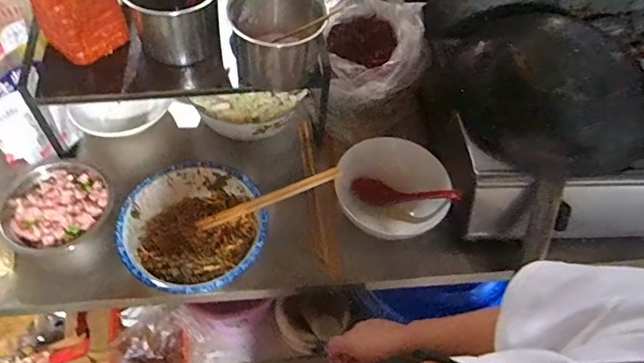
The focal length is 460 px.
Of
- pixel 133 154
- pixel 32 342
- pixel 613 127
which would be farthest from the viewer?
pixel 32 342

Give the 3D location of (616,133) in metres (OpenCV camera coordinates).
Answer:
(0.416, -0.067, 0.658)

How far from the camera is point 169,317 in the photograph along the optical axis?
43.73 inches

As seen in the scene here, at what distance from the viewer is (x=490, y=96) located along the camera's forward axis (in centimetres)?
72.7

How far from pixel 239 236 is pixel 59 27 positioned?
36.2cm

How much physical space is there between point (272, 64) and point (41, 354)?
0.973m

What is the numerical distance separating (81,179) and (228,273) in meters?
0.279

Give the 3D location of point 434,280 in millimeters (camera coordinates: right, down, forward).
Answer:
(173, 153, 718)

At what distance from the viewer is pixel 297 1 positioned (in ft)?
2.128

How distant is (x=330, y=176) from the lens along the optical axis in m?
0.662

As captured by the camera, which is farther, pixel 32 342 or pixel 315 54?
pixel 32 342

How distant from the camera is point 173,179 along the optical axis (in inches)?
26.75

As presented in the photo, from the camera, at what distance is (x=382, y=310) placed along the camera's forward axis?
931mm

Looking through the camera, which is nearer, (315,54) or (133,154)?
(315,54)

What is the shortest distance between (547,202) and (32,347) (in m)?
1.164

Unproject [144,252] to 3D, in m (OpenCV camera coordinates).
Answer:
(-0.241, 0.097, 0.633)

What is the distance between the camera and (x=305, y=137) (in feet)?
2.619

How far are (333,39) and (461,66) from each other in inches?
8.82

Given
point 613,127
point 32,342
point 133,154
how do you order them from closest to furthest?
1. point 613,127
2. point 133,154
3. point 32,342

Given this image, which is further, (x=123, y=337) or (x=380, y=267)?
(x=123, y=337)

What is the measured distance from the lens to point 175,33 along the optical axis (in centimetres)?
65.2

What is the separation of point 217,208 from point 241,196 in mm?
42

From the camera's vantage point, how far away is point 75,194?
0.664m
